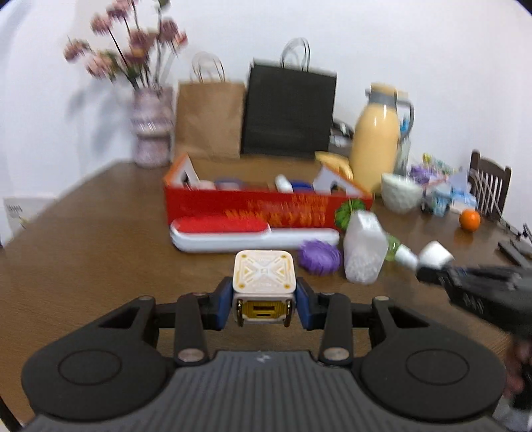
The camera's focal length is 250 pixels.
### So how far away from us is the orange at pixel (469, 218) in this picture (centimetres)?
47.8

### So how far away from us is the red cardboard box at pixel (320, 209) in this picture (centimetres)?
37.2

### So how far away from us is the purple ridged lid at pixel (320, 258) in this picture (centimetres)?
29.1

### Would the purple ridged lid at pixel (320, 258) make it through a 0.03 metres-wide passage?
No.

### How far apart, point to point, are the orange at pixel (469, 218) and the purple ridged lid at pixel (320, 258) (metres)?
0.502

